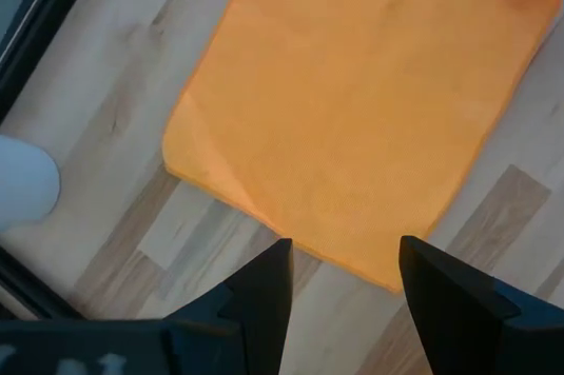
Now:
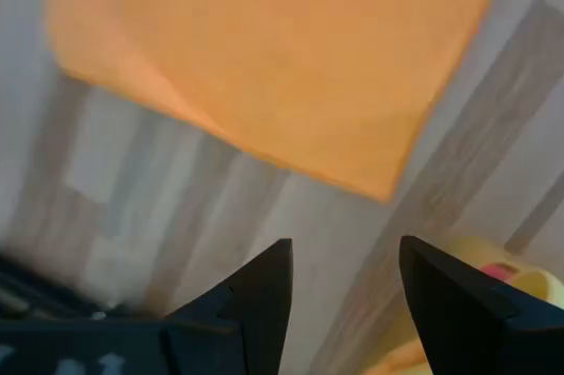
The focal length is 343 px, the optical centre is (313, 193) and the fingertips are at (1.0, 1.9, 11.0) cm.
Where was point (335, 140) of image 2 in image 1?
[360, 241]
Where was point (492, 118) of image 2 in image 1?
[481, 243]
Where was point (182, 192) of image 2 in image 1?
[230, 270]
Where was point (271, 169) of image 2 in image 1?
[306, 258]
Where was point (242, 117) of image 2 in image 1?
[291, 217]
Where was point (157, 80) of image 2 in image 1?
[232, 183]
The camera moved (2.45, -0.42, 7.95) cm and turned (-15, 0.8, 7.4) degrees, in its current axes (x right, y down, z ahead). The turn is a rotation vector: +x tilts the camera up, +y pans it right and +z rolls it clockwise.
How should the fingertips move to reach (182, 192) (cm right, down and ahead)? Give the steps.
Same point in image 1: (230, 270)
Lens distortion: small
With the camera's turn undone = (230, 270) rotated by (15, -0.8, -7.4) degrees = (232, 189)
Parallax in x = 232 − 182 = 50 px
Pixels from centre = 232 − 313 = -81 px
Depth = (focal length × move right − pixels from centre × move ahead) / parallax = (343 × 2.45 − (-81) × 7.95) / 50 = (840.35 − (-643.95)) / 50 = 1484.3 / 50 = 29.7 cm
Right of the camera = (x − centre x) × depth / focal length = (182 − 313) × 29.7 / 343 = -11.3 cm
Down from the camera = (y − centre y) × depth / focal length = (192 − 193) × 29.7 / 343 = -0.1 cm
From the fingertips = (right, down, depth) − fingertips = (-11.3, -0.1, 29.7) − (1.0, 1.9, 11.0) = (-12.3, -2.0, 18.7) cm
Between the fingers? no
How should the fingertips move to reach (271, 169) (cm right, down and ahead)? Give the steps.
Same point in image 1: (306, 258)
Lens distortion: small
With the camera's turn undone = (306, 258) rotated by (15, -0.8, -7.4) degrees = (304, 168)
Parallax in x = 304 − 271 = 33 px
Pixels from centre = 304 − 313 = -9 px
Depth = (focal length × move right − pixels from centre × move ahead) / parallax = (343 × 2.45 − (-9) × 7.95) / 33 = (840.35 − (-71.55)) / 33 = 911.9 / 33 = 27.6 cm
Right of the camera = (x − centre x) × depth / focal length = (271 − 313) × 27.6 / 343 = -3.4 cm
Down from the camera = (y − centre y) × depth / focal length = (169 − 193) × 27.6 / 343 = -1.9 cm
From the fingertips = (right, down, depth) − fingertips = (-3.4, -1.9, 27.6) − (1.0, 1.9, 11.0) = (-4.4, -3.8, 16.6) cm
Between the fingers? no
